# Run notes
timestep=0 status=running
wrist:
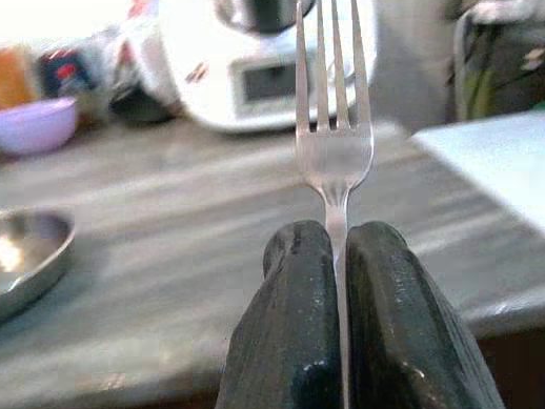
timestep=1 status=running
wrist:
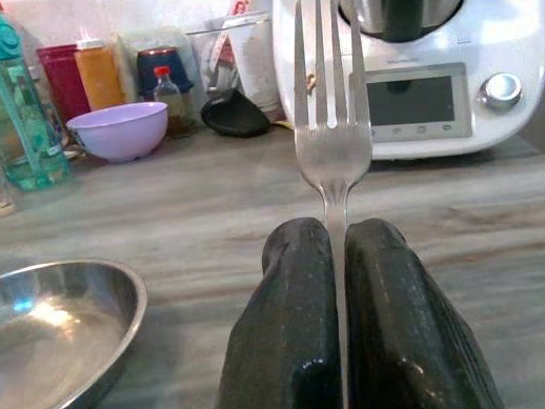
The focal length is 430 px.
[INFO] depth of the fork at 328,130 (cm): 12.9
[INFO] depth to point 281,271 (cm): 7.3
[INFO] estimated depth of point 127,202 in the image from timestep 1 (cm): 46.6
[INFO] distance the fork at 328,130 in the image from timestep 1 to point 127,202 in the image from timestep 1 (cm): 37.8
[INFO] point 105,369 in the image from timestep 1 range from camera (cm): 19.2
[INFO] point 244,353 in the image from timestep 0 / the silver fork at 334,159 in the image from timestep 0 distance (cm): 7.5
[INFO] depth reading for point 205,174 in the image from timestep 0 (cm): 48.2
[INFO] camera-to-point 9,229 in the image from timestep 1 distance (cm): 44.2
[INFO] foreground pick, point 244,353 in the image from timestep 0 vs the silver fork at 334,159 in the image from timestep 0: point 244,353 in the image from timestep 0
